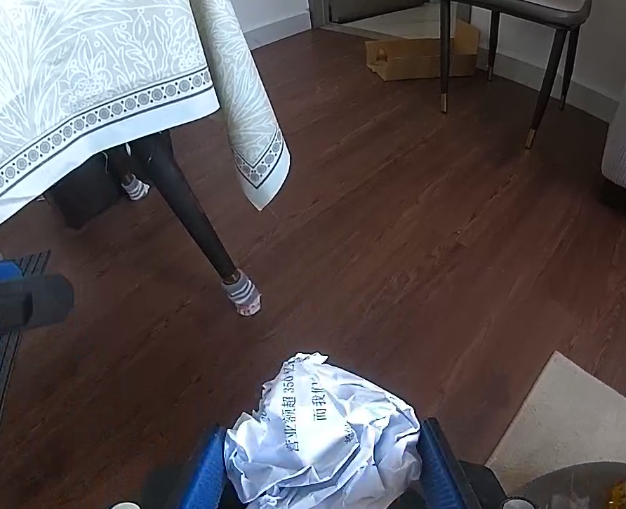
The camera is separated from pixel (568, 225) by 0.890 m.
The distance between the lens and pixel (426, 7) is 2.318 m.
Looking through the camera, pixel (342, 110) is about 1.323 m away.
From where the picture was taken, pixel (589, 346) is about 0.667 m away.
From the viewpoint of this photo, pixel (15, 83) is 0.294 m away.
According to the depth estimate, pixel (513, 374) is 0.650 m from the camera.
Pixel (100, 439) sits 0.626 m from the camera.
